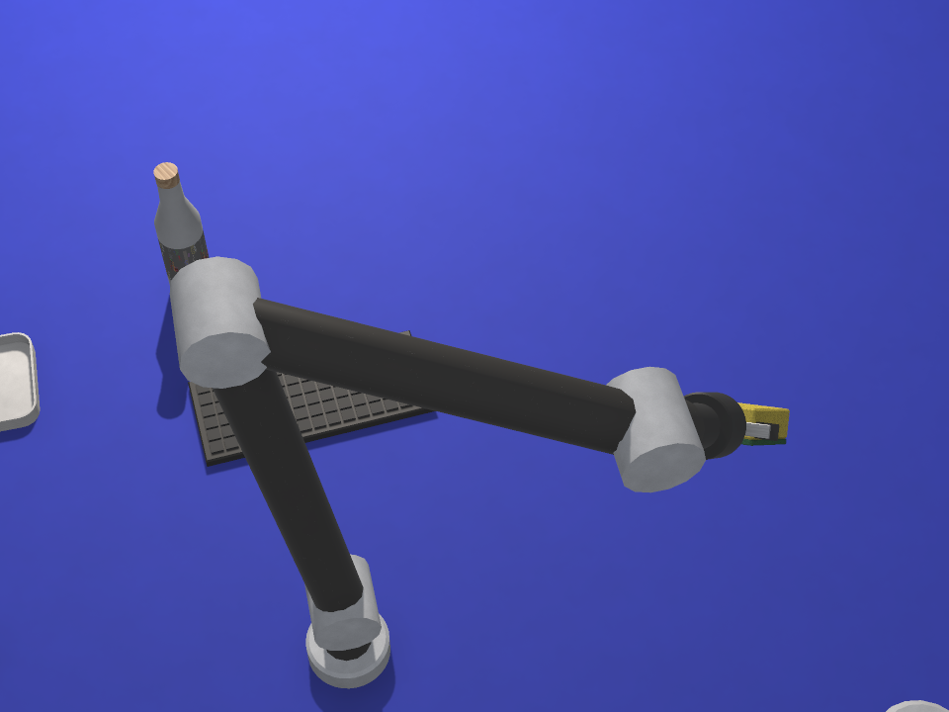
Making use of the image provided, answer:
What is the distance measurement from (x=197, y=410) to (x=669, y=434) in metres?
0.877

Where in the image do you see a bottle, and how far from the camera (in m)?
[177,222], 1.940 m

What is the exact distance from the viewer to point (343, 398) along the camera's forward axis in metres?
1.948

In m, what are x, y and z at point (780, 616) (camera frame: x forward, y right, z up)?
(1.782, 0.362, -0.309)

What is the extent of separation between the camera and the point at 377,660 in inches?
67.36

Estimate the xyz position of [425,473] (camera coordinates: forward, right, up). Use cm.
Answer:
(190.0, -6.2, -14.8)

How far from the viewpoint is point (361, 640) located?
165.0 centimetres

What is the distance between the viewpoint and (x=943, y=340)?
2.026 meters

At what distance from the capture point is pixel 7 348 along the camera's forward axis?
2.012 meters

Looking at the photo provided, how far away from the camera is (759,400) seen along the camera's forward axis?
6.457 ft

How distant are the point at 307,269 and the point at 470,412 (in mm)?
905

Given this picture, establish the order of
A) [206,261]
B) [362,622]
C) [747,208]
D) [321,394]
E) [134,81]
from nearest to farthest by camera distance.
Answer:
[206,261]
[362,622]
[321,394]
[747,208]
[134,81]

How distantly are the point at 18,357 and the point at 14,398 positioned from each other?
0.217ft

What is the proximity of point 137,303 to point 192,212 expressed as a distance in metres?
0.186

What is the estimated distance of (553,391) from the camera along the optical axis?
124.0 centimetres

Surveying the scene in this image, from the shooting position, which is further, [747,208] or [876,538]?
[747,208]

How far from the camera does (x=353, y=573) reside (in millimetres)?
1587

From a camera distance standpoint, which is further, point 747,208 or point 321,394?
point 747,208
